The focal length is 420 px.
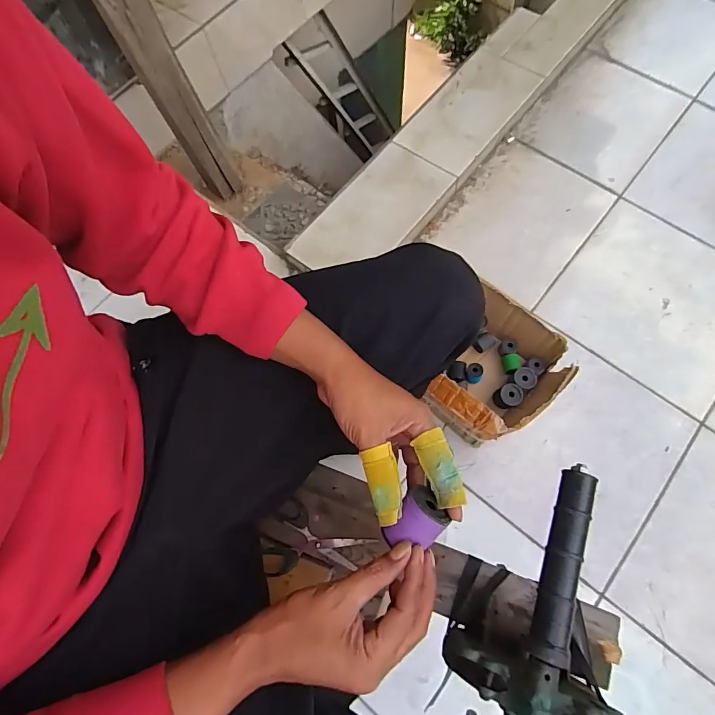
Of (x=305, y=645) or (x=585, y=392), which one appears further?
(x=585, y=392)

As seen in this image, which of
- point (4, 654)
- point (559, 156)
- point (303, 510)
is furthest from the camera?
point (559, 156)

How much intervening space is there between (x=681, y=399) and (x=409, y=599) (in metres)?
0.825

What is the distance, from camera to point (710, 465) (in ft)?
2.638

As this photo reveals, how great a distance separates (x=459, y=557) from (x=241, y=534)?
24.2cm

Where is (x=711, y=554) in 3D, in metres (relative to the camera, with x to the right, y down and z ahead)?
(0.651, 0.363, 0.749)

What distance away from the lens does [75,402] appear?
29.2 cm

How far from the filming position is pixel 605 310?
930 mm

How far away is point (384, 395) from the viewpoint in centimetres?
38.4

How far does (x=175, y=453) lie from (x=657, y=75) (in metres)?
1.561

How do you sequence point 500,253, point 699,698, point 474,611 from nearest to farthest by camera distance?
point 474,611 < point 699,698 < point 500,253

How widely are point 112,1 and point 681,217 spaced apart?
1.349 m

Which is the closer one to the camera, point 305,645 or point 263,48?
point 305,645

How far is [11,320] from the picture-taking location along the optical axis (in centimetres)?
22.9

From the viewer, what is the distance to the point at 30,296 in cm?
24.1

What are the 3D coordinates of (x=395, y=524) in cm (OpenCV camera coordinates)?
(3.4, 14.5, 36.2)

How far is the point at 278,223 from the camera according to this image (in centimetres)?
126.8

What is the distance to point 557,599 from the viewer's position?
1.118ft

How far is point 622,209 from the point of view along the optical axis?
40.11 inches

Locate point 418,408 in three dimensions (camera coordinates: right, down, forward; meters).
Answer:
(0.058, 0.048, 0.391)

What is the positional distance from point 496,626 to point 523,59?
1.356 metres

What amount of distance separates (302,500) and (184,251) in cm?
31.6

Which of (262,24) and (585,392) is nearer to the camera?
(585,392)
